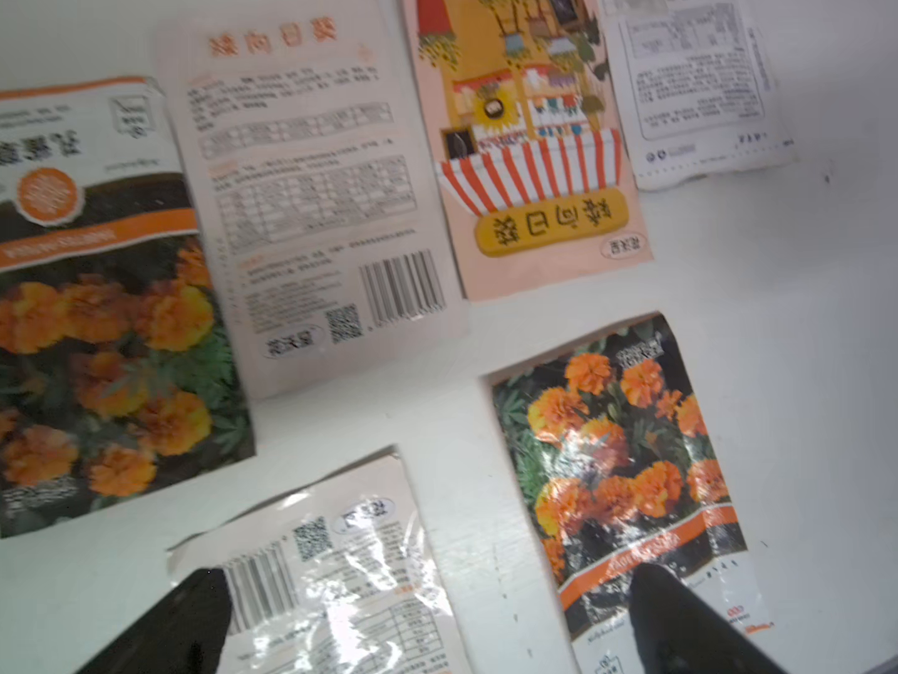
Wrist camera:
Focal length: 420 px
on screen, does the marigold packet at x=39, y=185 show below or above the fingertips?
Above.
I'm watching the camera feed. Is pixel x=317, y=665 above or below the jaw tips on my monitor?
Below.
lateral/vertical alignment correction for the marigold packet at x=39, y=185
Left by 0.174 metres / up by 0.064 metres.
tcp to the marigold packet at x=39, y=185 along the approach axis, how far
0.135 metres.
